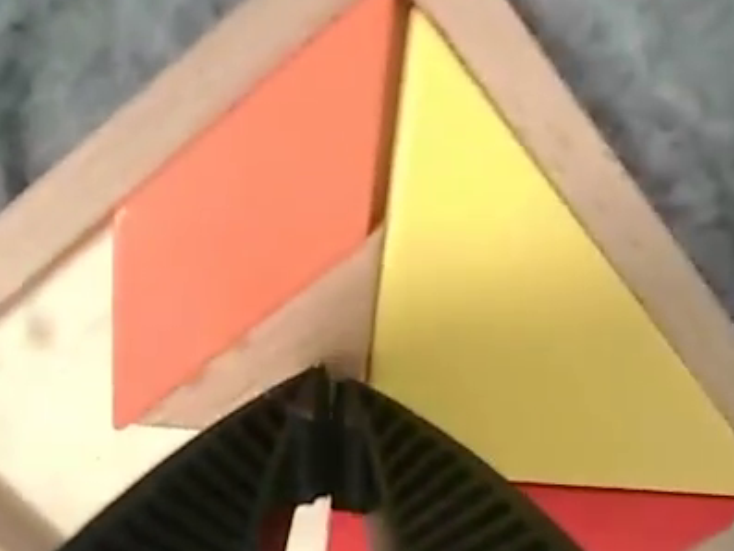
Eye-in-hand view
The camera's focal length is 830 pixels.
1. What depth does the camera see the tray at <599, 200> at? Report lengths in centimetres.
about 11.7 centimeters
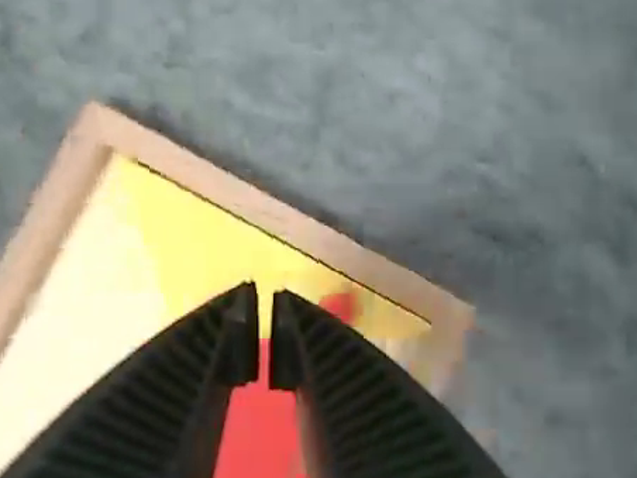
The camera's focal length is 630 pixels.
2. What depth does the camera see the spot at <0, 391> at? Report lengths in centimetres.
about 17.6 centimeters
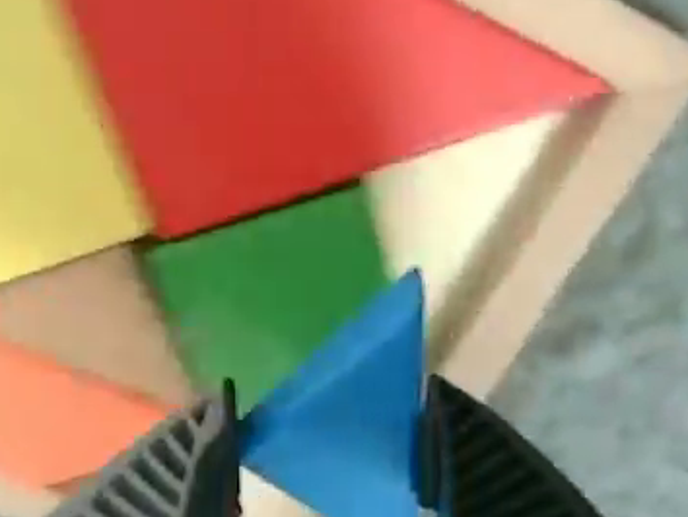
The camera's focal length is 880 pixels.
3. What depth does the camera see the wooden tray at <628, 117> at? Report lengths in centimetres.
about 12.8 centimeters
